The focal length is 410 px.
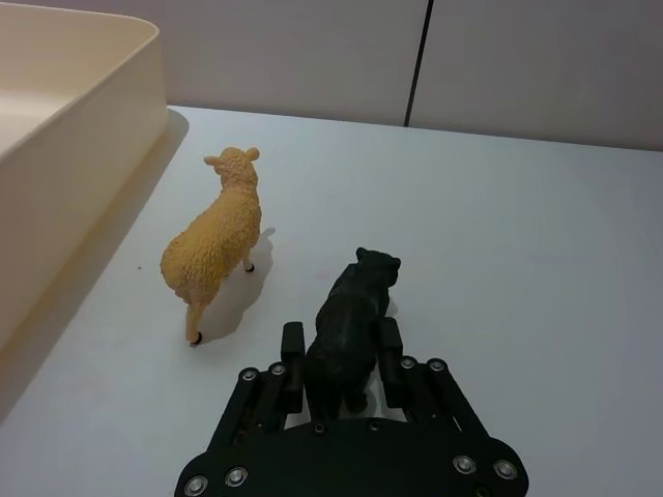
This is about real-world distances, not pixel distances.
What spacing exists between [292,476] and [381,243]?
0.602ft

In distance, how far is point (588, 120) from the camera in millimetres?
425

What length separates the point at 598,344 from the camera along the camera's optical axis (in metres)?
0.216

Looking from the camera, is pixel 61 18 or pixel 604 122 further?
pixel 604 122

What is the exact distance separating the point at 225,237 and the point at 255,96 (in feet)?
0.876

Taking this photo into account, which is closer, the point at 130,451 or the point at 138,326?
the point at 130,451

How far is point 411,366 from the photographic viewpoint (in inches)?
5.86

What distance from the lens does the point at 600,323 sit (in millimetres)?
227

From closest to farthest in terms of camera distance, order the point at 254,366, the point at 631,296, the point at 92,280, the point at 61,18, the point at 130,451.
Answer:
the point at 130,451, the point at 254,366, the point at 92,280, the point at 631,296, the point at 61,18

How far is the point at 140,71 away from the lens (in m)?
0.274

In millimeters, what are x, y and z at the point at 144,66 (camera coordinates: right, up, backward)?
(-132, 127, -282)

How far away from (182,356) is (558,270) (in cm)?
23.0

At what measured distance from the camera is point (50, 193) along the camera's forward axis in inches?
7.49

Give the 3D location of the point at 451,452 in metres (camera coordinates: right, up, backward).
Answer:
(0.030, -0.052, -0.103)

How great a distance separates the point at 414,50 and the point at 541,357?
0.296 metres

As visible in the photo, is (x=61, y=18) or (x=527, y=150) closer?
(x=61, y=18)

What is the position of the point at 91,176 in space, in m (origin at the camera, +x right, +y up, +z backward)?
(-0.137, 0.041, -0.229)

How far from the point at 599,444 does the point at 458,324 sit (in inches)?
3.09

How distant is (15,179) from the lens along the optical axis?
0.540 ft

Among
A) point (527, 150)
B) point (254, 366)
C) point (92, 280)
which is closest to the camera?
point (254, 366)

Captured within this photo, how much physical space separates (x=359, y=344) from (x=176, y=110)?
1.075 feet

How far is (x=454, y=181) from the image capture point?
34.3 centimetres

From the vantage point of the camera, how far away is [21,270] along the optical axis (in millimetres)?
178
